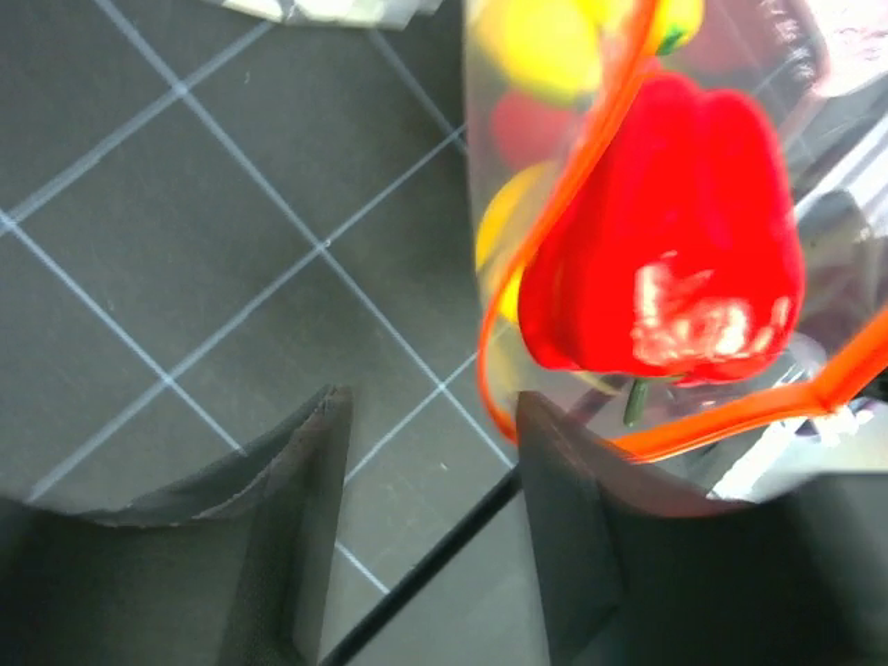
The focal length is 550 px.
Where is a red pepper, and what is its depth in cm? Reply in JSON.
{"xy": [668, 274], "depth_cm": 14.0}
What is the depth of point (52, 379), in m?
0.278
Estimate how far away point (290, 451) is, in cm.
9.8
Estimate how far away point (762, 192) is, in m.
0.139
